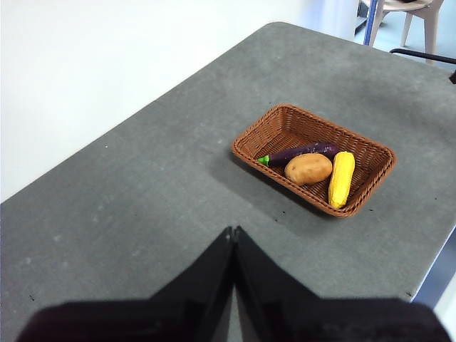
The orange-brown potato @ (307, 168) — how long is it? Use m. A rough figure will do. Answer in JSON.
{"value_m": 0.10}
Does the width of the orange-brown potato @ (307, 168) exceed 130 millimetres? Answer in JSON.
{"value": false}
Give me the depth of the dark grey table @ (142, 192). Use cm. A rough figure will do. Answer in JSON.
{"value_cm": 73}
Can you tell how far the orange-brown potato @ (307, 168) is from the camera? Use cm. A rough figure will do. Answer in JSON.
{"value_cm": 64}
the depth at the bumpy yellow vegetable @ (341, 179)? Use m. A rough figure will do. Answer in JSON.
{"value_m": 0.62}
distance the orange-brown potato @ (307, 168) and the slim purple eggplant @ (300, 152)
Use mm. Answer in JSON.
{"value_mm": 58}
